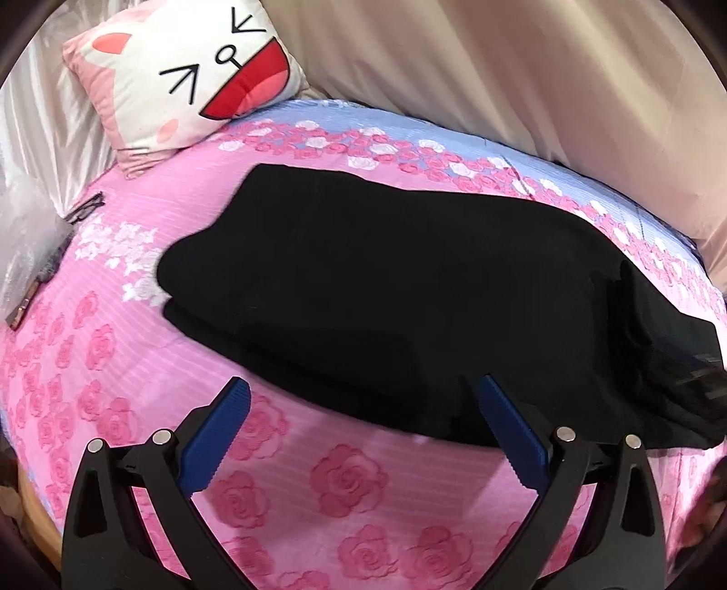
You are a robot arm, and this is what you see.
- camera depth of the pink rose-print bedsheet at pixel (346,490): 11 centimeters
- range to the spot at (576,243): 20 centimeters
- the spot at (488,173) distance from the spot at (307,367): 33 centimeters
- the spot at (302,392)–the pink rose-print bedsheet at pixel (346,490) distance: 6 centimeters
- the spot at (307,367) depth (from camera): 14 centimeters
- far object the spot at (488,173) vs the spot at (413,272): The spot at (488,173)
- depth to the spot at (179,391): 13 centimeters
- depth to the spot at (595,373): 14 centimeters
